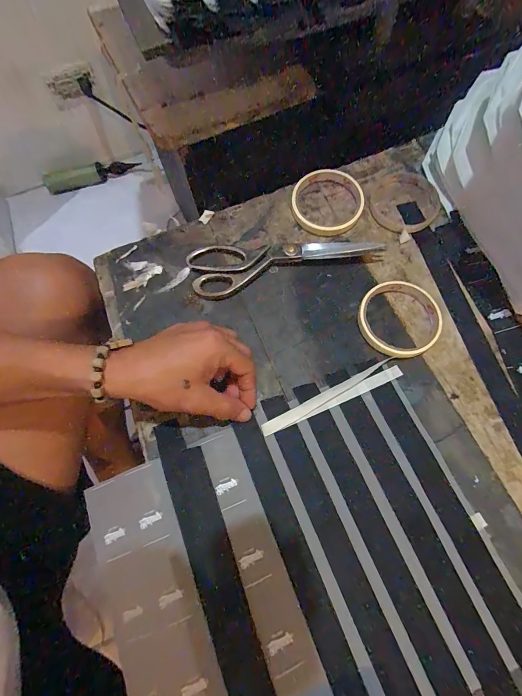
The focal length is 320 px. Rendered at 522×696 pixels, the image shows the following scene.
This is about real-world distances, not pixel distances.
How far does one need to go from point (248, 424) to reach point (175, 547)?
0.123m

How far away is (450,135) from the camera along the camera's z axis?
408mm

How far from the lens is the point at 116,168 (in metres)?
0.956

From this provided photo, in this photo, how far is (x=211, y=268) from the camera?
1.248 ft

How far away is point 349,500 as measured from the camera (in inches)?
12.49

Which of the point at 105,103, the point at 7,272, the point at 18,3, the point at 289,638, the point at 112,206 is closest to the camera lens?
the point at 289,638

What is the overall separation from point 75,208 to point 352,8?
0.940m

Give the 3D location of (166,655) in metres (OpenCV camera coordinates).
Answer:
(-0.076, 0.247, 0.258)

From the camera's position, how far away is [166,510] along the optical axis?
292 millimetres

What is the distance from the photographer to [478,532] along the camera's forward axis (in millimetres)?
290

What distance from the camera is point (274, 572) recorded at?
27.6 cm

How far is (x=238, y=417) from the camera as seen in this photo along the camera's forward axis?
313 millimetres

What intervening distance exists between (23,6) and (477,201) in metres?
0.914

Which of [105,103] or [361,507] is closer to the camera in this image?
[361,507]

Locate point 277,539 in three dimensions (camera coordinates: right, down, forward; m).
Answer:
(0.014, 0.172, 0.287)

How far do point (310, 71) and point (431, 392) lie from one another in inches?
16.27

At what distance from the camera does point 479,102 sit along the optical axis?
380 millimetres

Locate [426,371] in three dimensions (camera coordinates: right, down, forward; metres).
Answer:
(0.176, 0.024, 0.340)

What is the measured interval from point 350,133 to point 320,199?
0.561 ft

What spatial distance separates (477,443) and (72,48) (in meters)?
1.049

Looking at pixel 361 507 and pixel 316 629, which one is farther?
pixel 361 507

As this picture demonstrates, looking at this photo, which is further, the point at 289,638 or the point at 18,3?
the point at 18,3

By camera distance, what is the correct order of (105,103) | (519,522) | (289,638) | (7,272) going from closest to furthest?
(289,638), (519,522), (7,272), (105,103)
